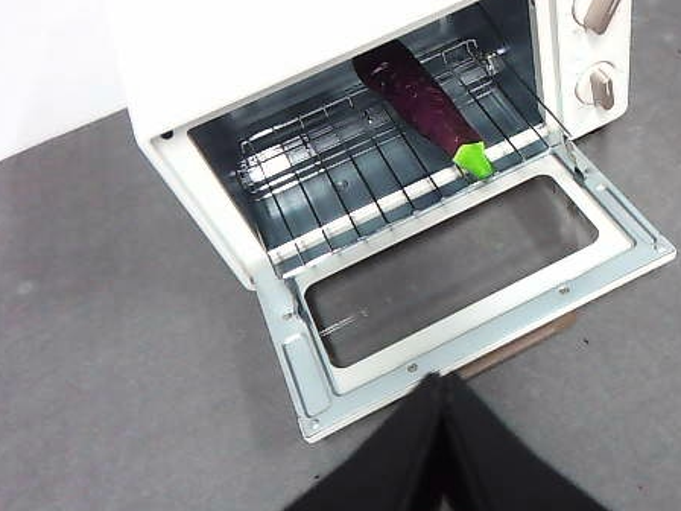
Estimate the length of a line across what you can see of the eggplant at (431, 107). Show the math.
Real size ≈ 3.7 cm
Opposite edges: (412, 127), (445, 93)
Apparent size = √((445 - 412)² + (127 - 93)²) = 47 px
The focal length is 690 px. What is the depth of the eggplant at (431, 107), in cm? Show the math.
Distance from the camera = focal length · real size / apparent size = 690 · 3.7 / 47 = 54.3 cm
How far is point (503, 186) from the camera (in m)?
0.569
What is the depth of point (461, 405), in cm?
11.3
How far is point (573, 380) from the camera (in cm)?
49.9
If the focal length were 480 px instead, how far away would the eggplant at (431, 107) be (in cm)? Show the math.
Distance from the camera = focal length · real size / apparent size = 480 · 3.7 / 47 = 37.8 cm
